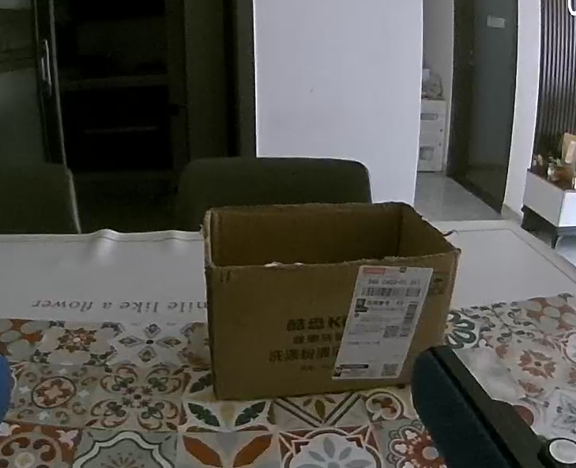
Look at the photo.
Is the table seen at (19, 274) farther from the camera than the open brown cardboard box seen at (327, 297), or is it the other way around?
the table

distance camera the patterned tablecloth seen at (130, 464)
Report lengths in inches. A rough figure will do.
15 in

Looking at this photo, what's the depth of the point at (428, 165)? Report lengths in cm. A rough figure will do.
386 cm

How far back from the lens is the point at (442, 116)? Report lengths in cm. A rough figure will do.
372 cm

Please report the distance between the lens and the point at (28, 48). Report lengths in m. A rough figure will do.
1.51 m

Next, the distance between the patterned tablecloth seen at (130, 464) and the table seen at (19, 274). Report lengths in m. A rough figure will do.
0.44 m

